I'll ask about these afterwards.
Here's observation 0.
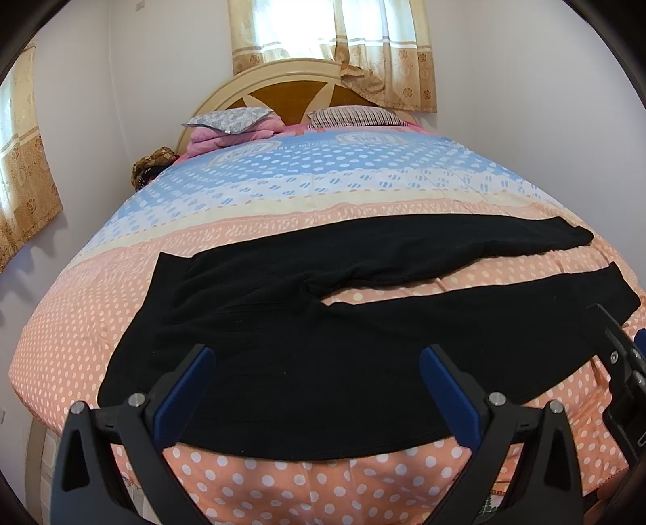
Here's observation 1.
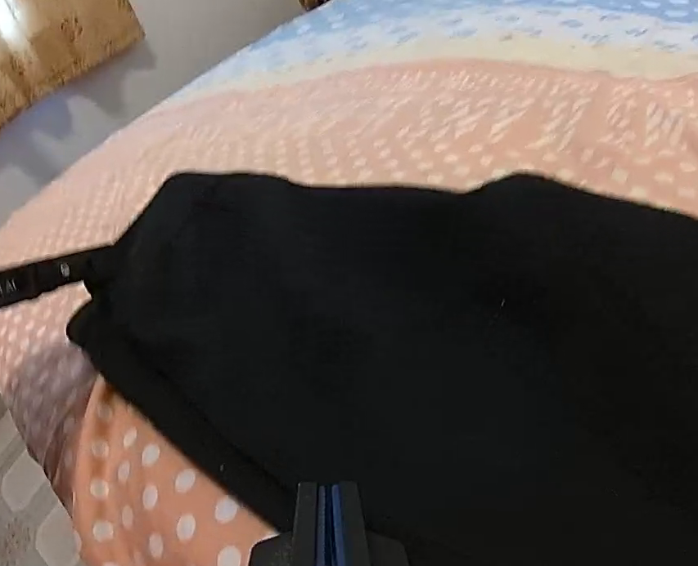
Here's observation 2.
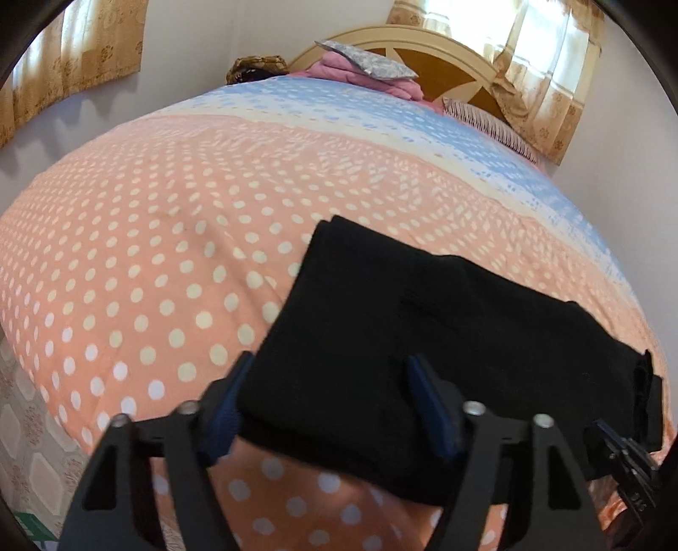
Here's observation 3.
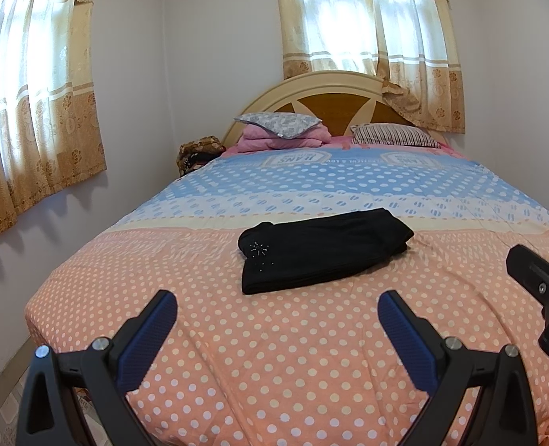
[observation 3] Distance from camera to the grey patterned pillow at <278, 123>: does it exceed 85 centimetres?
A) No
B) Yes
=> B
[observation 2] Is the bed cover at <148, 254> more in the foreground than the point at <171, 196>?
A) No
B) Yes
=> B
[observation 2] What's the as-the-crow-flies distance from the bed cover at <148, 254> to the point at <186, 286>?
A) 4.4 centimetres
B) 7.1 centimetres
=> A
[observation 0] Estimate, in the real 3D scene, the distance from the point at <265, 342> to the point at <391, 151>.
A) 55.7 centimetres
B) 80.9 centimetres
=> B
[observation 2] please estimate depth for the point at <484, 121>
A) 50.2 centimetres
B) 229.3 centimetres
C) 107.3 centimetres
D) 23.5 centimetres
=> C
